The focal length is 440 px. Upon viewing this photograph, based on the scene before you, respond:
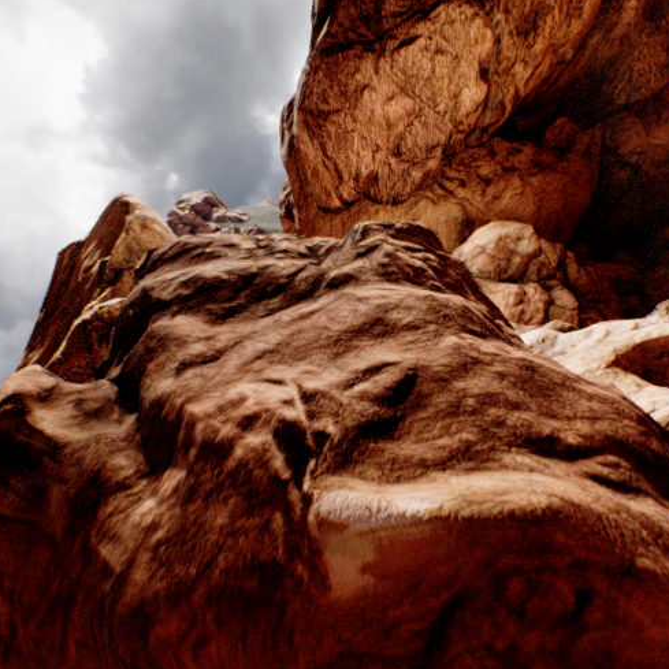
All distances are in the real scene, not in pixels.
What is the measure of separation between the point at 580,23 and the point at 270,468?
31.3 meters

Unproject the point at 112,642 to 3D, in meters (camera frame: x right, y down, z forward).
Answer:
(-3.20, 4.48, 6.46)

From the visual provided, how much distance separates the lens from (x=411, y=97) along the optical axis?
87.8 feet

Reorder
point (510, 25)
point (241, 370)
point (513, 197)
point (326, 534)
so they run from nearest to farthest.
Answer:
point (326, 534) → point (241, 370) → point (510, 25) → point (513, 197)

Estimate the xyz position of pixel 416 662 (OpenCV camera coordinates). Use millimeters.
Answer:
(884, 3507, 4543)

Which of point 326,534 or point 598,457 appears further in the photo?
point 598,457

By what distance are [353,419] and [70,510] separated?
5.75 m

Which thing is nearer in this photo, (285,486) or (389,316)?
(285,486)

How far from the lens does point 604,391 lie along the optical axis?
25.2 ft

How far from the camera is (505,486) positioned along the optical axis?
5.16 meters

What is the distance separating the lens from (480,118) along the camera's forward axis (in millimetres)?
27220

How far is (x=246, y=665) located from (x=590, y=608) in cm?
405

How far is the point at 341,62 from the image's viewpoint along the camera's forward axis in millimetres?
27896

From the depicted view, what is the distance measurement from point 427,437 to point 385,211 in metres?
27.6

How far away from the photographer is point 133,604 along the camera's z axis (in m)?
6.27

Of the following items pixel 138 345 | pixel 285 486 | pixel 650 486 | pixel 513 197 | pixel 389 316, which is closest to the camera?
pixel 285 486

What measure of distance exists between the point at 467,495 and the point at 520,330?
573 inches

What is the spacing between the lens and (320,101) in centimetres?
2915

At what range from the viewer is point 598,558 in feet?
14.5

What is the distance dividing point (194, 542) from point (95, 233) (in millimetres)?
27676

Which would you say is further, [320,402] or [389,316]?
[389,316]

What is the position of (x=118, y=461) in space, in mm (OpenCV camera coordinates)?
(-4012, 2387, 8381)

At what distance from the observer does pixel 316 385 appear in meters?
7.07
